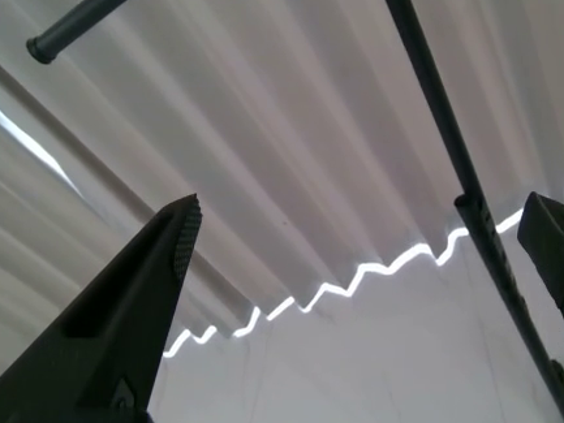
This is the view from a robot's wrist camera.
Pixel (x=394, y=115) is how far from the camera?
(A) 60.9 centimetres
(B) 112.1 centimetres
B
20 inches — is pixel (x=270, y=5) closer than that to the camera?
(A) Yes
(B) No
B
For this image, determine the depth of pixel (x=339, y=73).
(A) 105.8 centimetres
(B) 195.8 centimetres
A
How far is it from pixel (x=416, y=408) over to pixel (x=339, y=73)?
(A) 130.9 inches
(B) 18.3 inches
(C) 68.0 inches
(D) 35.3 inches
D
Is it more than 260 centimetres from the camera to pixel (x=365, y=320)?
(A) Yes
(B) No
B
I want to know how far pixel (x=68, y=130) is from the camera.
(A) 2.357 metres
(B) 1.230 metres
B
